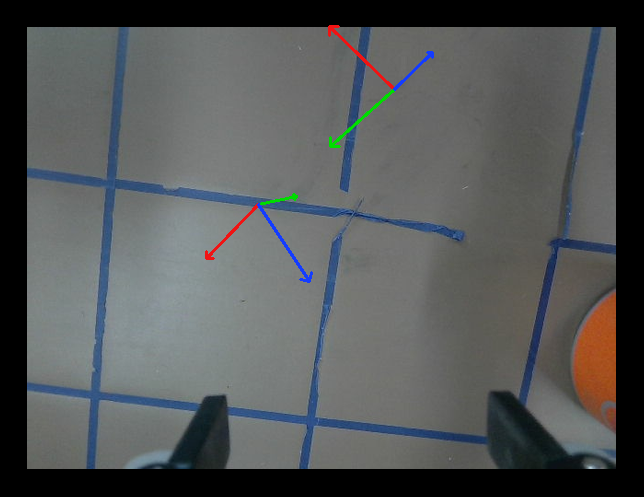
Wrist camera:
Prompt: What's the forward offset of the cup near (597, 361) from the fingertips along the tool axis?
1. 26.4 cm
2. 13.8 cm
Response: 1

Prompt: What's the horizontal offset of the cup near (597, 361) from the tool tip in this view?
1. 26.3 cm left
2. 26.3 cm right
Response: 2

